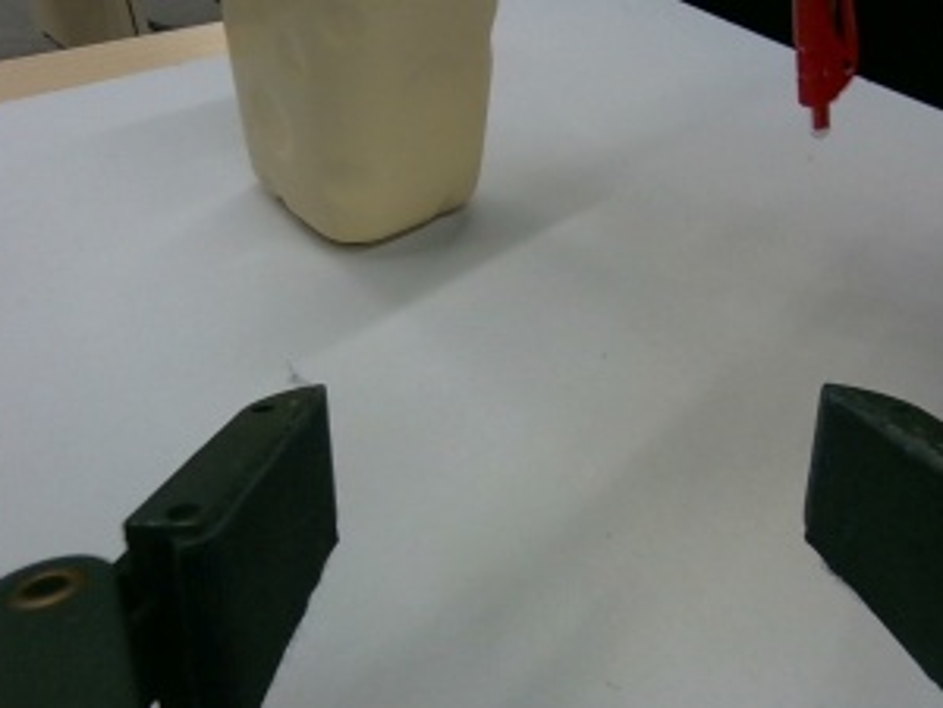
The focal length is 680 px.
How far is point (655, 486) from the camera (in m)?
0.226
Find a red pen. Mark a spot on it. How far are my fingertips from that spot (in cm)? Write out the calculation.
Where the fingertips would meet: at (576, 423), depth ≈ 11.4 cm
Red pen: at (831, 48), depth ≈ 19.8 cm
Forward = object depth - fingertip depth = 19.8 - 11.4 = 8.4 cm
Right of the fingertips ≈ 8.2 cm
Down from the fingertips ≈ -10.4 cm
Total distance = √(forward² + right² + down²) = √(8.4² + 8.2² + (-10.4)²) = 15.7 cm
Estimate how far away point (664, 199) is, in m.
0.352
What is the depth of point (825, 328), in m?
0.295
